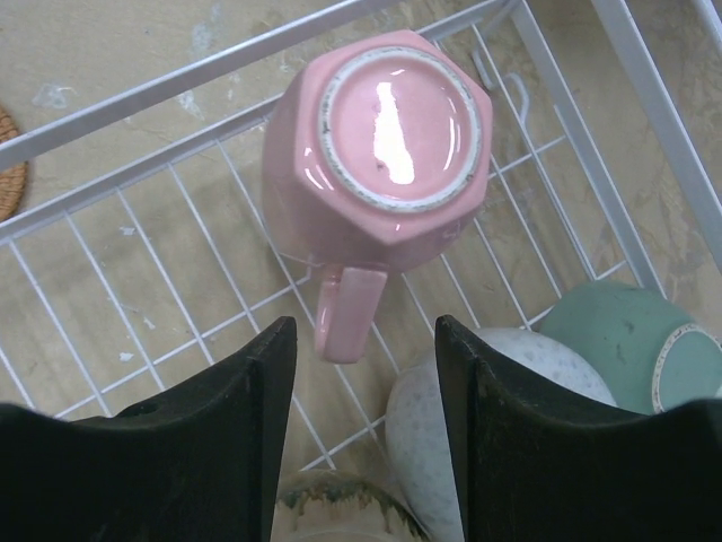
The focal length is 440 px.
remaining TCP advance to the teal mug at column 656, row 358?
1.4cm

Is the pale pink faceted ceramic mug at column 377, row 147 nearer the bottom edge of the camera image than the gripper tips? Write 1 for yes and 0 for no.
0

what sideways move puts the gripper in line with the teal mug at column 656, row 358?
Right by 13.1cm

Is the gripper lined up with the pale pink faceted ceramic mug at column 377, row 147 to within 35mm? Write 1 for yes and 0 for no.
0

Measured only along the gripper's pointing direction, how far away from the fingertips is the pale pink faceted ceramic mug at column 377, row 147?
2.3cm

